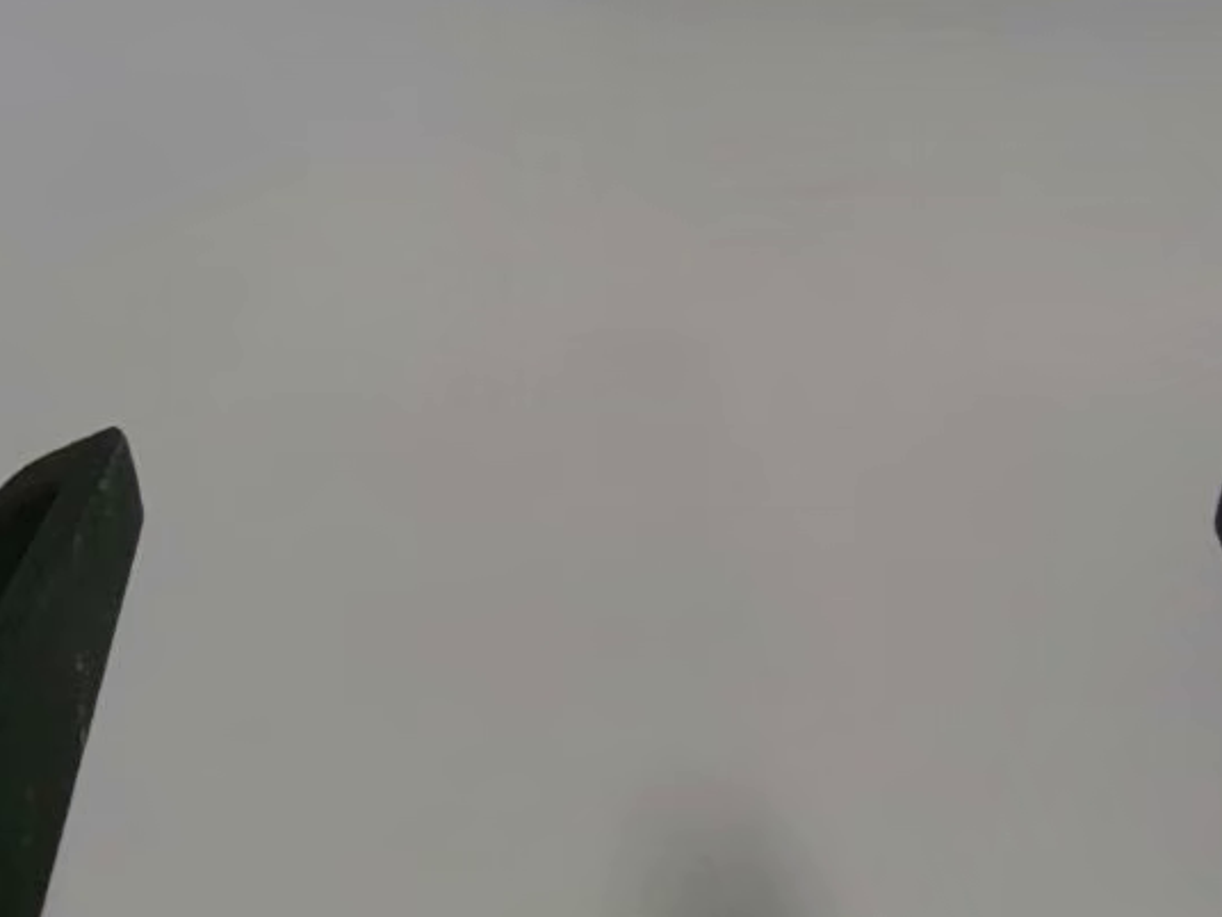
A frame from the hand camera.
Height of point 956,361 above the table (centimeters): 0.0
